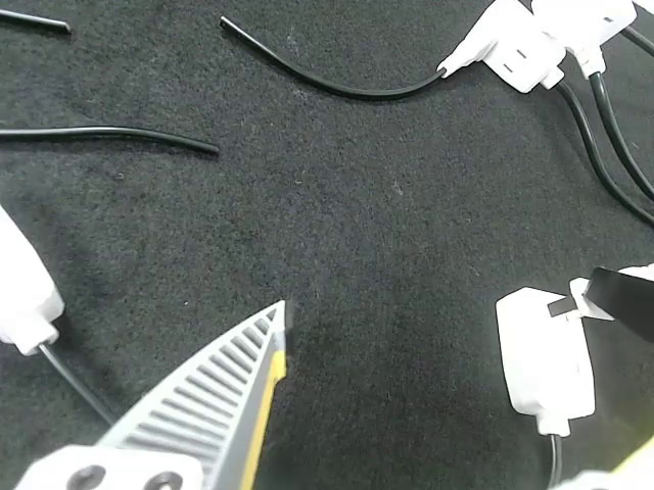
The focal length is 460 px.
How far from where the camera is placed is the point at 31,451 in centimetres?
13.0

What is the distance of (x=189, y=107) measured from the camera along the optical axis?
19.1 cm

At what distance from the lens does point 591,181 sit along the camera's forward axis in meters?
0.267

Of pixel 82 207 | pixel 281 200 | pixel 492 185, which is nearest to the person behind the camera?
pixel 82 207

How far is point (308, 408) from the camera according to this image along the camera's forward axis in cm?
16.2

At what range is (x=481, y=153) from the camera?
24.4cm

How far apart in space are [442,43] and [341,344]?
0.189 metres

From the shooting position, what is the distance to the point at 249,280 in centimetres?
17.2

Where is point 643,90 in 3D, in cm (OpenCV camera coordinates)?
(23.2, -10.8, 32.7)

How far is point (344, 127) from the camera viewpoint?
0.712ft

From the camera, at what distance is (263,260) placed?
177 mm

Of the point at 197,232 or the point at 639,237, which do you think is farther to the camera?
the point at 639,237

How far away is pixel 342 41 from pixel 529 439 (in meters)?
0.203

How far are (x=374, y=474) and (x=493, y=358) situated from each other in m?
0.073

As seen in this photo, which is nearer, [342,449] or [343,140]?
[342,449]

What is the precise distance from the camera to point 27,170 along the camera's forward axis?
0.520 feet

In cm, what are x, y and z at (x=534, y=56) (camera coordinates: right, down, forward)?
(12.1, -10.2, 25.6)

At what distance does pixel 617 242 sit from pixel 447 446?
161 millimetres

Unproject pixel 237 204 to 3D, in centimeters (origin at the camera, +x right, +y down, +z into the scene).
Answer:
(-3.1, -1.5, 18.2)

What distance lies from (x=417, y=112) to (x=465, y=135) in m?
0.029

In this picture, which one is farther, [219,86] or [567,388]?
[219,86]

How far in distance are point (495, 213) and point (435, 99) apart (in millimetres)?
69

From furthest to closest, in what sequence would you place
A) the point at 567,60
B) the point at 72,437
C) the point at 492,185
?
the point at 567,60, the point at 492,185, the point at 72,437
